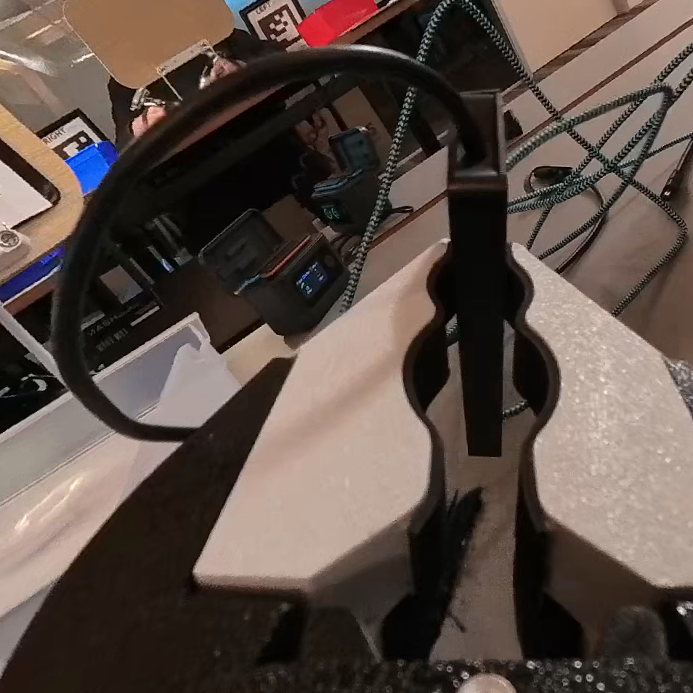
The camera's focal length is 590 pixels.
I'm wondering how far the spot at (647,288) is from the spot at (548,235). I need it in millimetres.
Approximately 114 millimetres.
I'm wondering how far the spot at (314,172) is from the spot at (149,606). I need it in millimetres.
Approximately 1821 millimetres.
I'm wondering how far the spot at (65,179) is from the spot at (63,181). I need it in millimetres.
Approximately 2 millimetres.
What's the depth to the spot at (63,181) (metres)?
I'd say 0.480 metres.
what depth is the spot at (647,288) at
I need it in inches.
Approximately 10.3 inches.
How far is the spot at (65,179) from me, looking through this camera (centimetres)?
Estimated at 48.1 centimetres.
